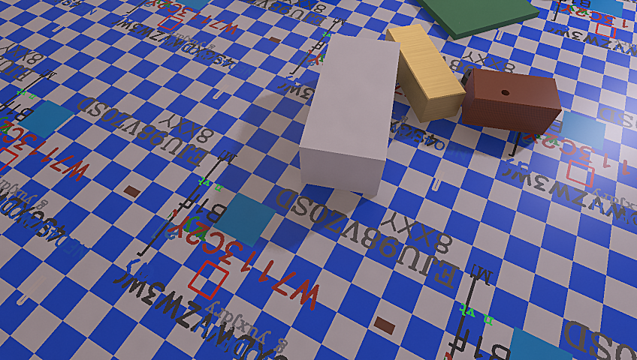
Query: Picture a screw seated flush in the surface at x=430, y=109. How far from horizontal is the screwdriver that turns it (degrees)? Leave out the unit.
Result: 0
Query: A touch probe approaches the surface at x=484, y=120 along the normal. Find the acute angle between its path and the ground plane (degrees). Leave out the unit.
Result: 0
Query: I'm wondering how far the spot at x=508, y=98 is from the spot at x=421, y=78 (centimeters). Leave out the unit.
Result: 7
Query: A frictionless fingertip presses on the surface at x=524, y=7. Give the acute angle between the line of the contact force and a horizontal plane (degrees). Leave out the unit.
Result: 90
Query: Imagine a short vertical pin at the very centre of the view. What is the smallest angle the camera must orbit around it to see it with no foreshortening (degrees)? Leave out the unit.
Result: 57
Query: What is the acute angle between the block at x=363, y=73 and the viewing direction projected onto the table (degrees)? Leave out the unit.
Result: 11
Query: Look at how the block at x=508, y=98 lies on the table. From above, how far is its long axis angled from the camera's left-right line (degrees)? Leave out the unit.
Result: 11
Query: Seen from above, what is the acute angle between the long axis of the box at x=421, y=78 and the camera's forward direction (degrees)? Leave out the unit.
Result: 15
